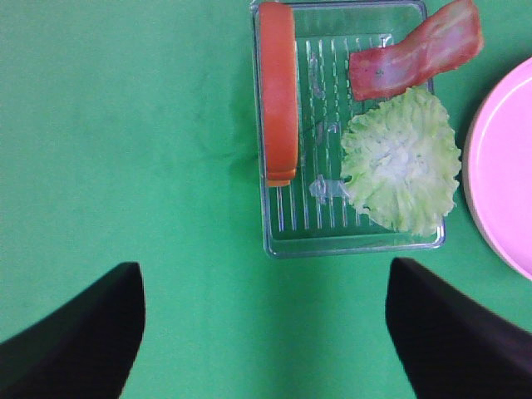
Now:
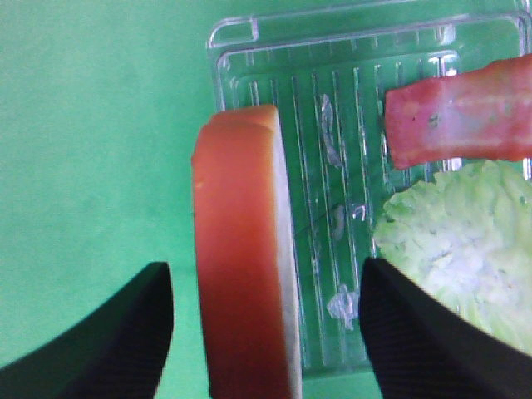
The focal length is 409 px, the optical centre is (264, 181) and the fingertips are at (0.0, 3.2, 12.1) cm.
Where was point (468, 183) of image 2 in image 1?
[398, 106]
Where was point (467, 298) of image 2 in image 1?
[400, 184]
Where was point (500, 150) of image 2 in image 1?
[414, 80]
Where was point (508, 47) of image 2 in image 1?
[415, 22]
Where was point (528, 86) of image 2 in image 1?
[424, 38]
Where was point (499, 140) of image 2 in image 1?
[413, 76]
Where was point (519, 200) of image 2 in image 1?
[423, 104]
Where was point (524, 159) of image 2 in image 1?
[425, 80]
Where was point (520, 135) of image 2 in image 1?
[422, 67]
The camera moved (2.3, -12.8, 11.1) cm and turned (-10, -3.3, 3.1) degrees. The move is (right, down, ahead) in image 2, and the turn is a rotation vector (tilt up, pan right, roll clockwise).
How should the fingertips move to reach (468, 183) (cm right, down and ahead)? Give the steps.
Match in image 1: (398, 106)
Lens distortion: small
With the camera's turn undone = (398, 106) rotated by (10, 3.3, -3.1) degrees = (426, 18)
Disparity in y = 18 - 183 = -165 px
Pixels from centre = 18 - 181 = -163 px
Depth = (focal length · move down - pixels from centre · move ahead) / disparity = (409 · (-12.8) - (-163) · 11.1) / (-165) = (-5235.2 - (-1809.3)) / (-165) = -3425.9 / (-165) = 20.8 cm
Right of the camera = (x - centre x) · depth / focal length = (468 - 264) · 20.8 / 409 = 10.4 cm
Down from the camera = (y - centre y) · depth / focal length = (183 - 181) · 20.8 / 409 = 0.1 cm
Offset = (right, down, depth) - fingertips = (10.4, 0.1, 20.8) - (0.0, 3.2, 12.1) = (10.4, -3.1, 8.7) cm
Between the fingers? no
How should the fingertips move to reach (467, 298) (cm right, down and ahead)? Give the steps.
Match in image 1: (400, 184)
Lens distortion: small
With the camera's turn undone = (400, 184) rotated by (10, 3.3, -3.1) degrees = (427, 103)
Disparity in y = 103 - 298 = -195 px
Pixels from centre = 103 - 181 = -78 px
Depth = (focal length · move down - pixels from centre · move ahead) / disparity = (409 · (-12.8) - (-78) · 11.1) / (-195) = (-5235.2 - (-865.8)) / (-195) = -4369.4 / (-195) = 22.4 cm
Right of the camera = (x - centre x) · depth / focal length = (467 - 264) · 22.4 / 409 = 11.1 cm
Down from the camera = (y - centre y) · depth / focal length = (298 - 181) · 22.4 / 409 = 6.4 cm
Offset = (right, down, depth) - fingertips = (11.1, 6.4, 22.4) - (0.0, 3.2, 12.1) = (11.1, 3.2, 10.3) cm
Between the fingers? no
